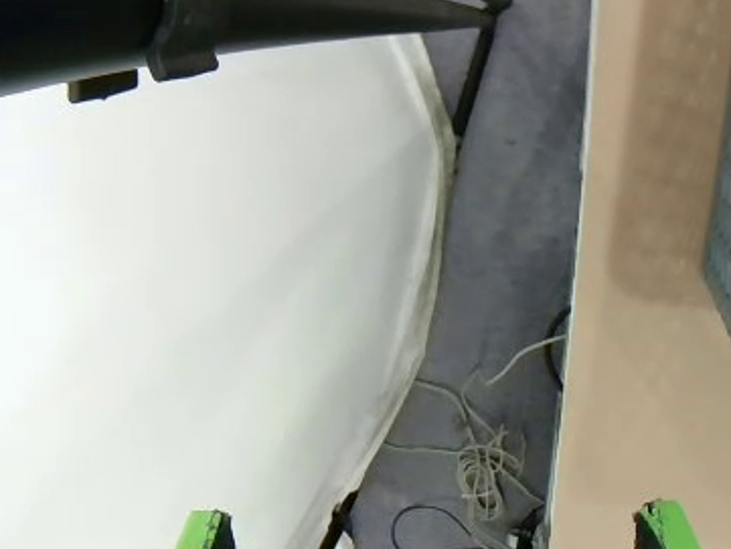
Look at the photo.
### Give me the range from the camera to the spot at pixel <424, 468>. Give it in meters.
1.430 m.

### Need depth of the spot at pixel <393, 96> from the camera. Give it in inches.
Estimated at 39.1 in.

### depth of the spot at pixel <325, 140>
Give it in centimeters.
That's 74.5 cm.

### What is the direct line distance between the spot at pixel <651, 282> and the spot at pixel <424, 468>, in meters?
Looks like 1.141 m.

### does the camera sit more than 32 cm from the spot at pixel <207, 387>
yes

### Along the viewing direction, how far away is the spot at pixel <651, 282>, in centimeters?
Its depth is about 35.6 cm.

